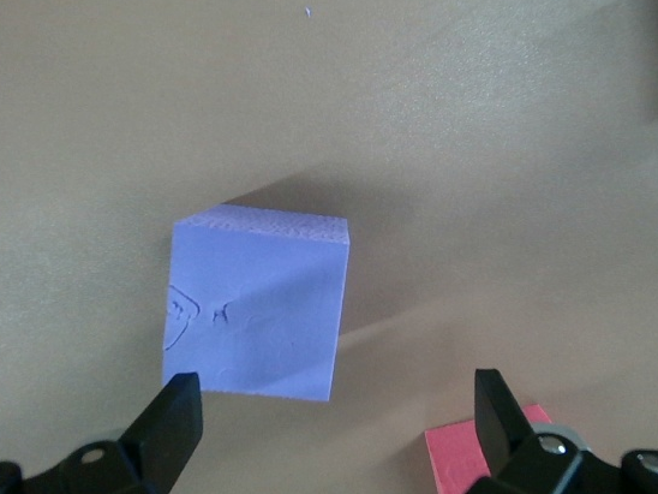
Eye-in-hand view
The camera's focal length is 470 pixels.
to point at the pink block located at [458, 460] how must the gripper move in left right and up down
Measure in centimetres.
right 5.1 centimeters, then down 5.7 centimeters
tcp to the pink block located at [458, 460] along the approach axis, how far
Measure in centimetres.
3.6 centimeters
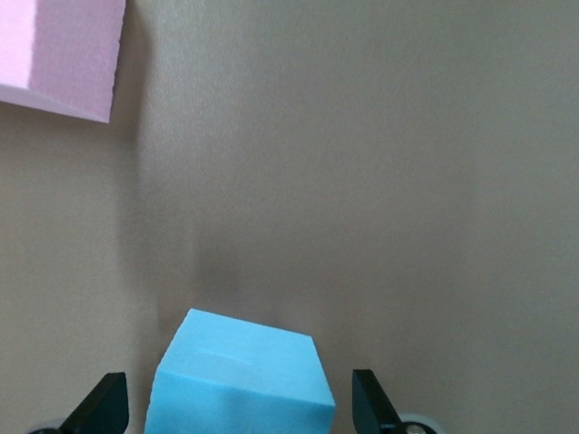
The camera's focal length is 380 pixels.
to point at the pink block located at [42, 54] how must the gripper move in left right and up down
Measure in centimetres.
left 5.8 centimeters, then up 12.1 centimeters
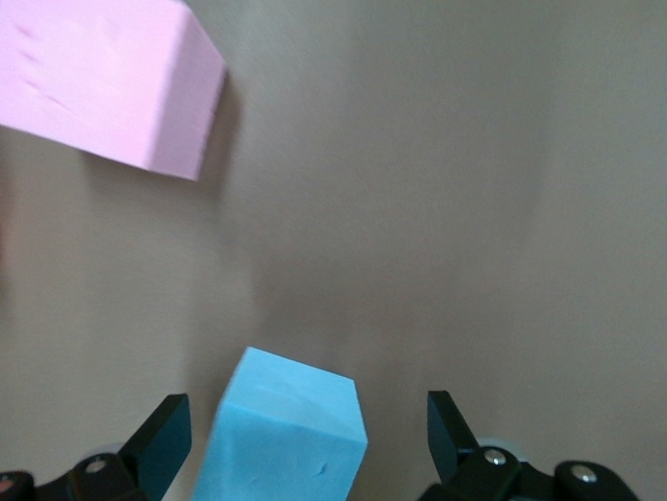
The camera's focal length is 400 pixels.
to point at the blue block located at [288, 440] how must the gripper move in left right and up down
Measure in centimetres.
left 0.8 centimeters, then down 1.3 centimeters
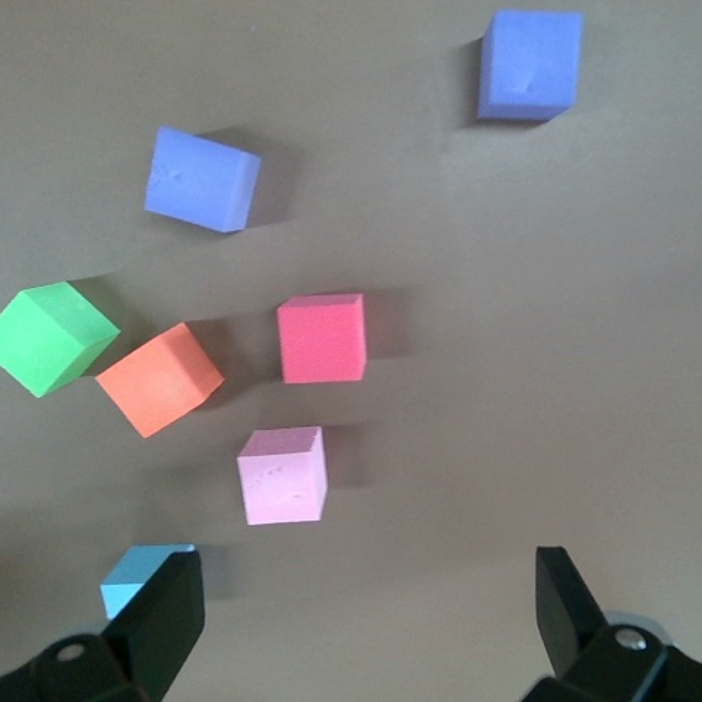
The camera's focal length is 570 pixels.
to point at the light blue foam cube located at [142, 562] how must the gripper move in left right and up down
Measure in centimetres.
left 22.8 centimeters, then down 17.1 centimeters
